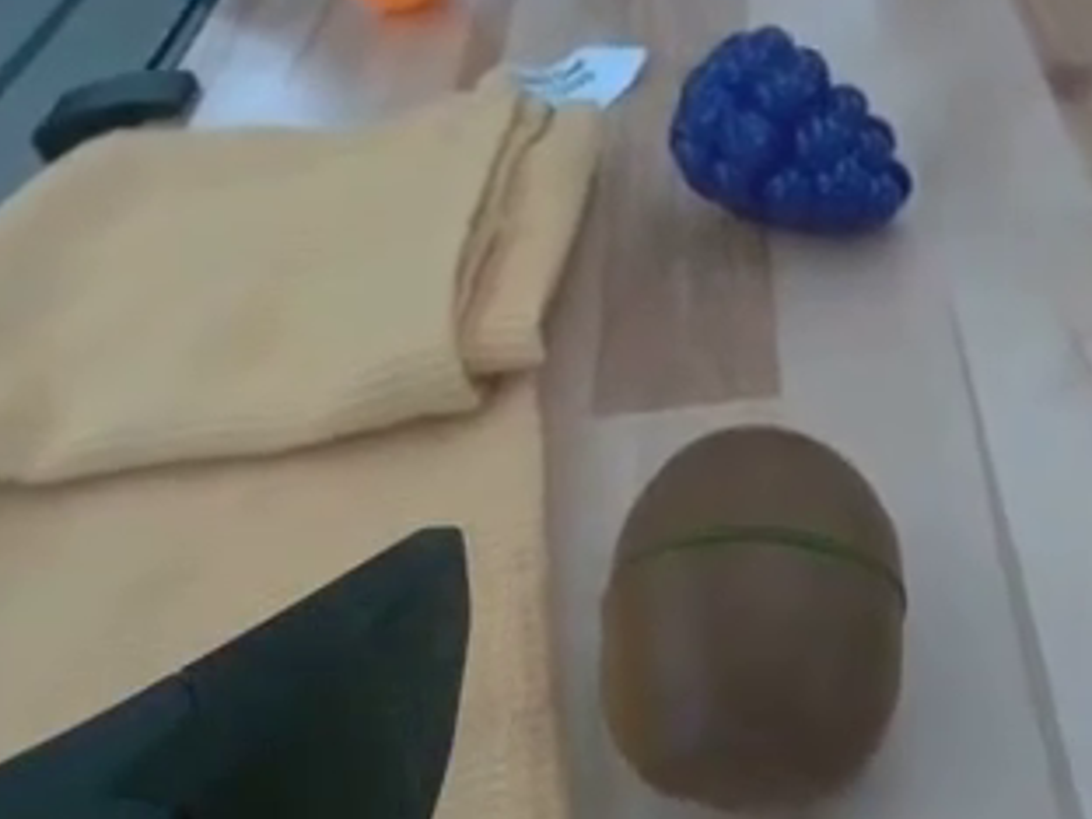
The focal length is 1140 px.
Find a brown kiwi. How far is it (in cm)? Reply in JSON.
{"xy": [754, 603], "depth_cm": 17.6}
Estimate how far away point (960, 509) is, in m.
0.236
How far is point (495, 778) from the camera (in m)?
0.199
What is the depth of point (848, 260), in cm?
29.9
